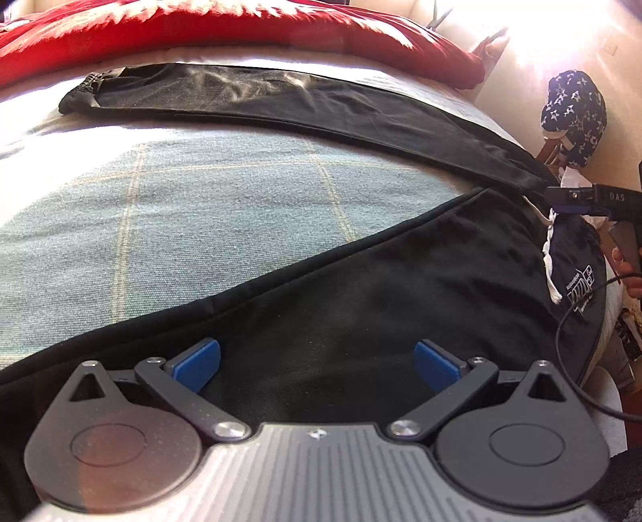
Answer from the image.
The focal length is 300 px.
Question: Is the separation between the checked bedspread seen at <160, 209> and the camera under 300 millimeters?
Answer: yes

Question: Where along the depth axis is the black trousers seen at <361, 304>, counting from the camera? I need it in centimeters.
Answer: approximately 18.2 centimeters

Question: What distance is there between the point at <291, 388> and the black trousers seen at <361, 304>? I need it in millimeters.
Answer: approximately 69 millimeters

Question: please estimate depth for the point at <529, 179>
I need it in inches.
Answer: approximately 16.1 inches

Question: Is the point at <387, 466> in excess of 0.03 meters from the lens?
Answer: yes

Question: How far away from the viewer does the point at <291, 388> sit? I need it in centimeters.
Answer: approximately 14.1 centimeters

